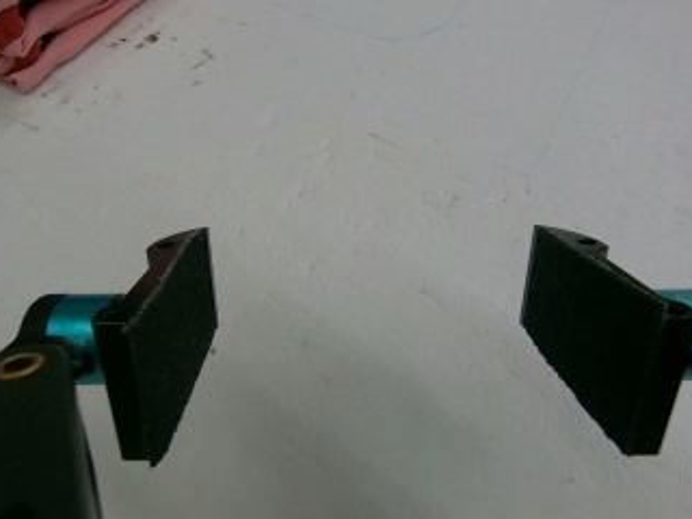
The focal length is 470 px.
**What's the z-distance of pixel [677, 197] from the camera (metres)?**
0.191 metres

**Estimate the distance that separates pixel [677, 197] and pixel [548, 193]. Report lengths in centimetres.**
5.2 centimetres

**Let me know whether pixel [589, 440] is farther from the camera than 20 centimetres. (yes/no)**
no

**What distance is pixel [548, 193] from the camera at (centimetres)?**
18.7 centimetres

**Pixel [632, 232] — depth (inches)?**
7.1 inches

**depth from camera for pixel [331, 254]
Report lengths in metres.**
0.164 metres

